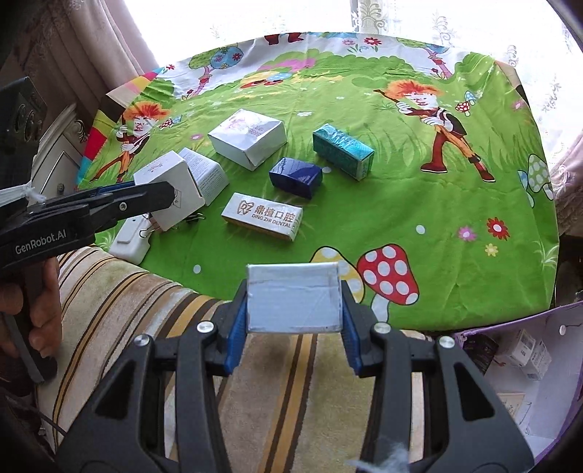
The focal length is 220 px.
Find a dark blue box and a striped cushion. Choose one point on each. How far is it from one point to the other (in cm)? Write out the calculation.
Dark blue box: at (294, 176), depth ≈ 21.9 cm
Striped cushion: at (294, 406), depth ≈ 9.7 cm
Gap across the image ≈ 15.1 cm
Depth gap = 21.9 − 9.7 = 12.2 cm
Total distance = √(gap across the image² + depth gap²) = √(15.1² + 12.2²) = 19.4 cm
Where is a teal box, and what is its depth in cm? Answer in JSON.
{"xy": [343, 150], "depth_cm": 21.8}
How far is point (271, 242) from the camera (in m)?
0.216
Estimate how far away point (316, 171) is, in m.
0.220
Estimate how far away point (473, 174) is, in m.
0.212
